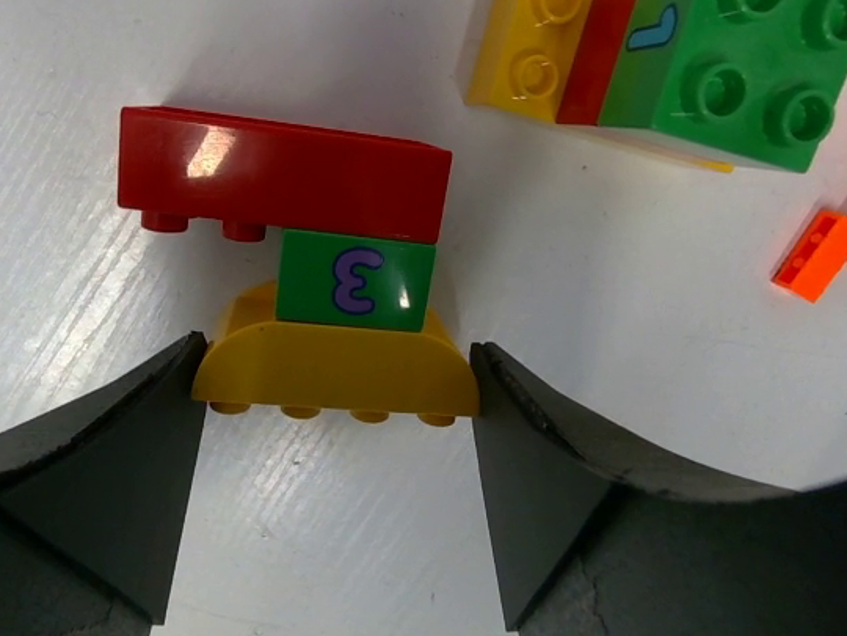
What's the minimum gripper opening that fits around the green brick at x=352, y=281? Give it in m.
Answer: About 0.018 metres.
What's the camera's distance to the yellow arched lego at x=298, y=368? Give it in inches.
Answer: About 4.9 inches.
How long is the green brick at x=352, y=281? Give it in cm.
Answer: About 3.0 centimetres.
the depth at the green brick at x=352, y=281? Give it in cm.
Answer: About 12.3 centimetres.
